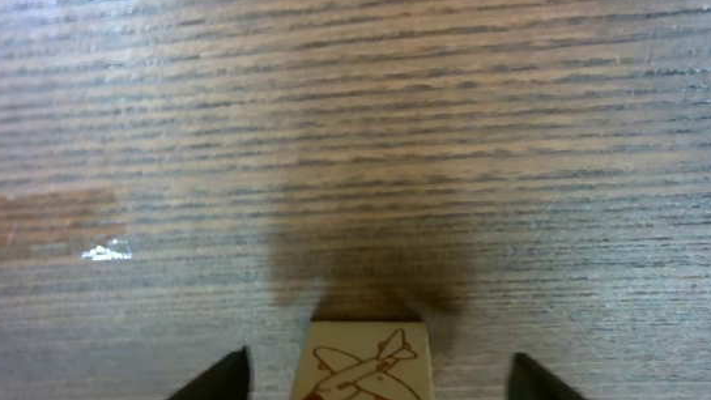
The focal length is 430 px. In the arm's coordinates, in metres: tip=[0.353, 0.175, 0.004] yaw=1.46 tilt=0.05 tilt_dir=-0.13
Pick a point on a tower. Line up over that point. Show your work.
Tower: at (354, 377)
Spot straight below the gripper: (378, 372)
Offset right in the picture ≈ -0.004 m
Offset up in the picture ≈ 0.003 m
Picture right, in the arm's axes = (cos(yaw), sin(yaw)) = (cos(1.46), sin(1.46)) = (0.111, 0.994)
Picture up, in the arm's axes = (-sin(yaw), cos(yaw)) = (-0.994, 0.111)
Move = offset right · picture right + offset up · picture up = -0.004 · (0.111, 0.994) + 0.003 · (-0.994, 0.111) = (-0.003, -0.004) m
Goal = tip + move = (0.353, 0.175) + (-0.003, -0.004) = (0.350, 0.171) m
Length of the move = √((-0.003)² + (-0.004)²) = 0.005 m
Lined up before the move (within 0.02 m)? 0.005 < 0.02, so yes
